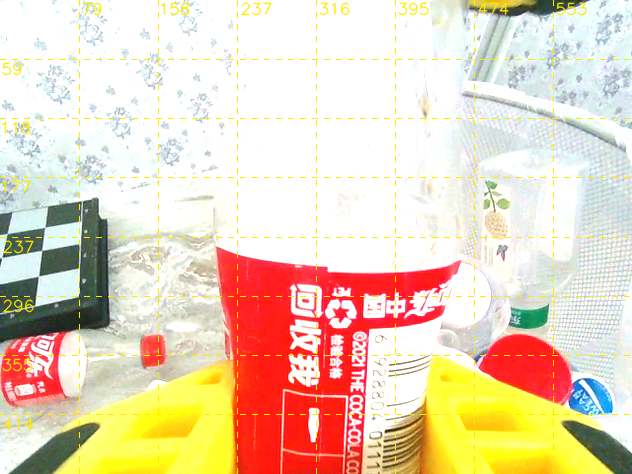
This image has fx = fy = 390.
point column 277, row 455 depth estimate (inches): 3
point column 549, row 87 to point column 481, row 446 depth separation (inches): 27
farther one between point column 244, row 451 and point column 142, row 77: point column 142, row 77
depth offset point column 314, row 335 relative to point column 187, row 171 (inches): -23
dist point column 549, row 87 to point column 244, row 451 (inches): 34
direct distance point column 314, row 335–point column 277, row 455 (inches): 1
